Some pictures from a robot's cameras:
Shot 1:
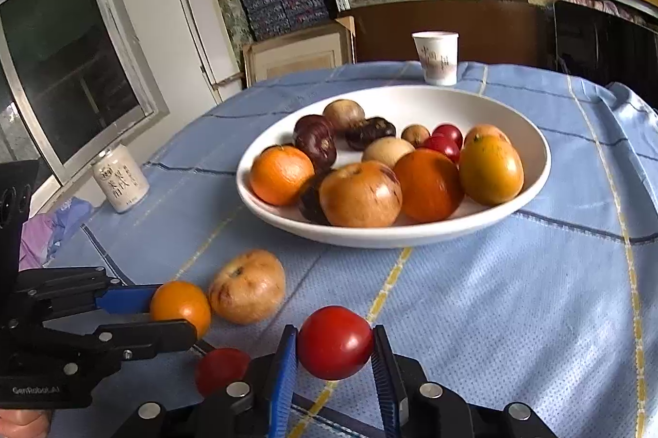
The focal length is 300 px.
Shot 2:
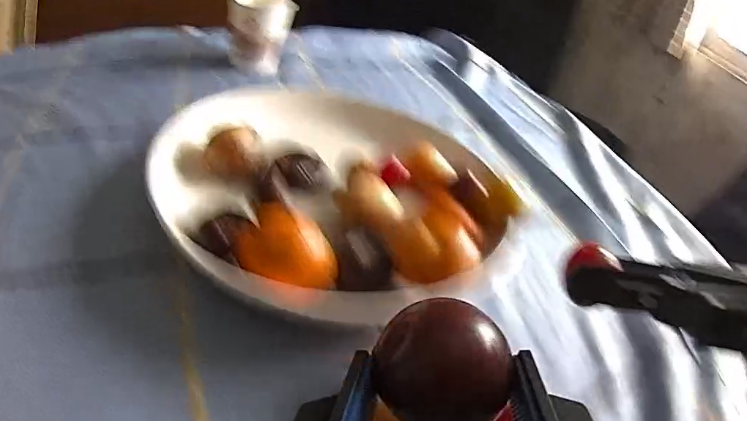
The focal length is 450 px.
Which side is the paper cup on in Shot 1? Right.
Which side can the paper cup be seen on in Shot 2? Left.
